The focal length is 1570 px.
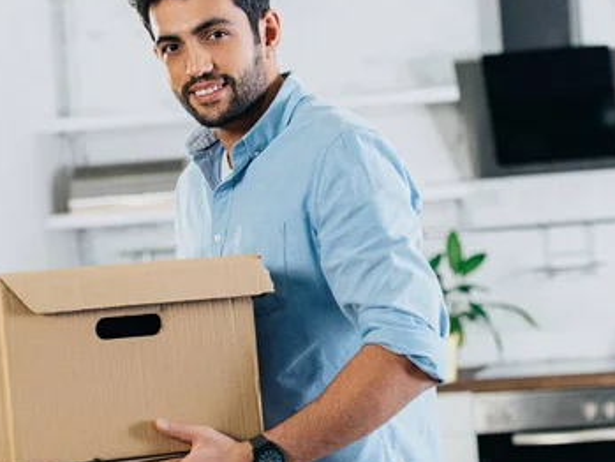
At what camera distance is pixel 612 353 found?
512cm

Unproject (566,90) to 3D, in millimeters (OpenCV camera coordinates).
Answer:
(805, -436, 4878)

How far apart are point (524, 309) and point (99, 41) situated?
1.72 metres

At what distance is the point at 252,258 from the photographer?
1.53 m

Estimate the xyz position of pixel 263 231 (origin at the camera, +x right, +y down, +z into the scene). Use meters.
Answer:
(-0.05, 0.00, 1.69)

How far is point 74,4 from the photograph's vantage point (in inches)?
216

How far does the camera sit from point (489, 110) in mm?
4988

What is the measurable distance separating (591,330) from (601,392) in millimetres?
704

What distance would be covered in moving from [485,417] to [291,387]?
2.93 meters

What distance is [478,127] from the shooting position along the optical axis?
501 cm

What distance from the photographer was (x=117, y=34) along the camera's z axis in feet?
17.9

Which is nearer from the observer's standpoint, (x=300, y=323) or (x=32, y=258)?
(x=300, y=323)

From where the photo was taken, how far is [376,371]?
156cm

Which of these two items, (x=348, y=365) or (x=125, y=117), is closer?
(x=348, y=365)

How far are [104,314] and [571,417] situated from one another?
316cm

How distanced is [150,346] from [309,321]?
22 cm

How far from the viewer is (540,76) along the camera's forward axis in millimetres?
4878

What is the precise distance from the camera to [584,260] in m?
5.13

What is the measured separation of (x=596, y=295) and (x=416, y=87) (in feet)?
3.00

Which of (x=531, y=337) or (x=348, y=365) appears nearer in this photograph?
(x=348, y=365)

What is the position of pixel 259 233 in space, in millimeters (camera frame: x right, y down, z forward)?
(-51, 3, 1694)
